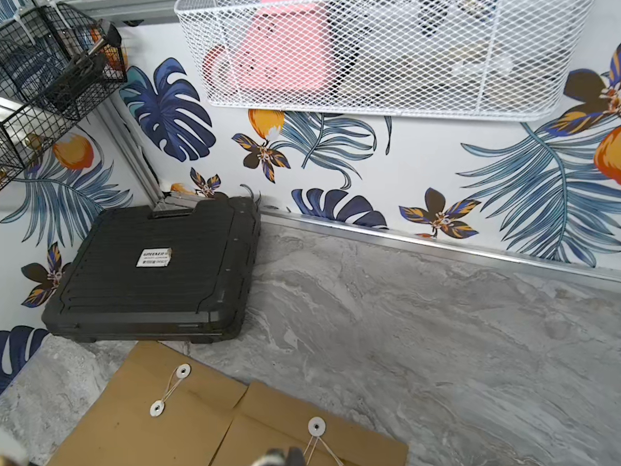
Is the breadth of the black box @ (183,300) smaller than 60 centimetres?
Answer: Yes.
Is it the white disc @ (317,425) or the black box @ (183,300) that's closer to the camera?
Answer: The white disc.
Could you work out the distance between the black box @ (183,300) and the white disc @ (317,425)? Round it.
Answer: Around 28 centimetres.
